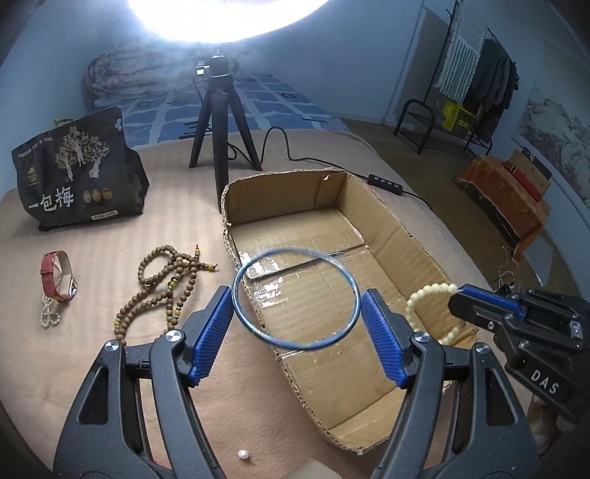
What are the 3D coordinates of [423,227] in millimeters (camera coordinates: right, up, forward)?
(213, 9, 340)

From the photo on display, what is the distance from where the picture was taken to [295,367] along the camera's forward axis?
6.60 inches

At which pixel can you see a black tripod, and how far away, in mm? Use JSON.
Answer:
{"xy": [219, 122], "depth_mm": 243}

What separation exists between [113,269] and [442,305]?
0.362 m

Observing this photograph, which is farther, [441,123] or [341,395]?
[441,123]

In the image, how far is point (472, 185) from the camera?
1.199 metres

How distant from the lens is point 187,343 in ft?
0.225

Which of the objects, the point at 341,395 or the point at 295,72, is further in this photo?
the point at 295,72

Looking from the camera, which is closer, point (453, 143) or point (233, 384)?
point (233, 384)

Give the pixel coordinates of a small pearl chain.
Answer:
(48, 316)

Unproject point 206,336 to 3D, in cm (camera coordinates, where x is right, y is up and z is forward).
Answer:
(-3.5, -4.0, 7.6)

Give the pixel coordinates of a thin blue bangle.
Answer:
(291, 252)

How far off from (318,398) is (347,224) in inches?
8.46

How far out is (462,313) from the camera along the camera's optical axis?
4.55 inches

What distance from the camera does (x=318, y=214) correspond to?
12.01 inches

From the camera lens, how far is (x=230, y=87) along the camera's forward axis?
0.233m

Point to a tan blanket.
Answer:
(58, 374)

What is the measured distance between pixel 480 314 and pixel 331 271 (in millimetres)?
165

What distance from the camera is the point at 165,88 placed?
708mm

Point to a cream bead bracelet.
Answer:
(429, 292)

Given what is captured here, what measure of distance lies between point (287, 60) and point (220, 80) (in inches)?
54.03

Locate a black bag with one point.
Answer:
(79, 172)

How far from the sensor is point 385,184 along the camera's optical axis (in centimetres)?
38.8
